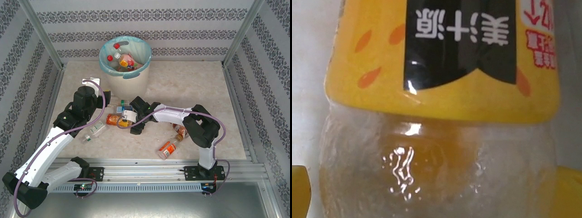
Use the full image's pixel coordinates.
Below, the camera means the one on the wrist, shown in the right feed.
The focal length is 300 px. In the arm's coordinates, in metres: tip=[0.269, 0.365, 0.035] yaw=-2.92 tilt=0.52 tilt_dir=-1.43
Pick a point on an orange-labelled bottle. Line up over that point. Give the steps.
Orange-labelled bottle: pixel (442, 11)
Spot straight below the gripper: (425, 181)
Offset right in the image: about 0.002 m
Offset up in the image: about 0.047 m
Image right, in the arm's axes = (cos(yaw), sin(yaw)) = (cos(-2.92), sin(-2.92)) = (-0.976, -0.220)
Image up, in the arm's axes = (-sin(yaw), cos(yaw)) = (0.220, -0.976)
Move = offset right * image right + offset up * image up = 0.002 * (-0.976, -0.220) + 0.047 * (0.220, -0.976) = (0.008, -0.046) m
New position = tip + move = (0.269, 0.365) + (0.008, -0.046) = (0.277, 0.319) m
Distance to move = sqrt(0.008^2 + (-0.046)^2) = 0.047 m
Already lined up (within 0.02 m)? 0.047 >= 0.02, so no
